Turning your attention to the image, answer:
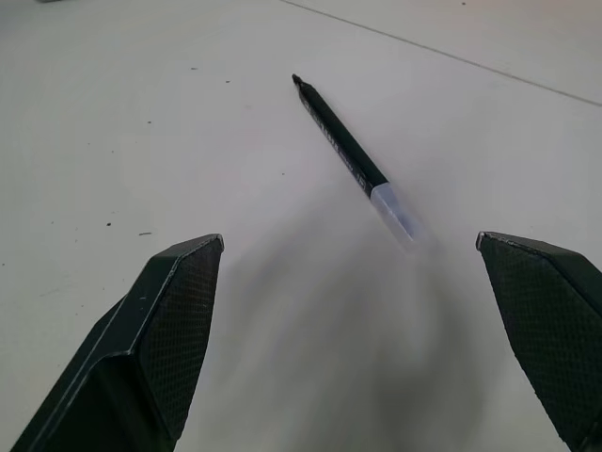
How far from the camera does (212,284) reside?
95 millimetres

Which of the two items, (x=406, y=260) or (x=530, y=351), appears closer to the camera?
(x=530, y=351)

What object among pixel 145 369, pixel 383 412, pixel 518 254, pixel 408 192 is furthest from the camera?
pixel 408 192

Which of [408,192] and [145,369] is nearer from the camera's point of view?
[145,369]

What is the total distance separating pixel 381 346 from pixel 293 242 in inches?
2.09

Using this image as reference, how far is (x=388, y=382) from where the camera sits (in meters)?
0.12

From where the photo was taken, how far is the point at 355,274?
0.476 ft

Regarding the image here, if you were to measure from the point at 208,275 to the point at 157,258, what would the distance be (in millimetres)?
19

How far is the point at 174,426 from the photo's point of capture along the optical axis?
6.8 centimetres

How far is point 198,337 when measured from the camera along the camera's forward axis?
0.08 metres

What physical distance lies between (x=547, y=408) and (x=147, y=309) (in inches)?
3.17

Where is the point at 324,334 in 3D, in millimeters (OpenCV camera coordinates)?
(10, 39, 134)

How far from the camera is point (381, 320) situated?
5.32 inches

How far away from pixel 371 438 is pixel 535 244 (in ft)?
0.25

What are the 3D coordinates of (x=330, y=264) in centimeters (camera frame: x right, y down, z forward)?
(1.4, 1.5, 14.9)

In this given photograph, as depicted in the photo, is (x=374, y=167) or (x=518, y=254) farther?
(x=374, y=167)

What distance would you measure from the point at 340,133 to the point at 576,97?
0.455ft

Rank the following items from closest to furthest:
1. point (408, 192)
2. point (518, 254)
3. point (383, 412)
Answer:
point (518, 254) < point (383, 412) < point (408, 192)

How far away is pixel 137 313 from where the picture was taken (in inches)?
2.46

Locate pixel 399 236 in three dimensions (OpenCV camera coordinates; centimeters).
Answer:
(4.2, 0.5, 15.1)

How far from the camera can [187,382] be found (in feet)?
0.24

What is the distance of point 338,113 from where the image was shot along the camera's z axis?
195mm
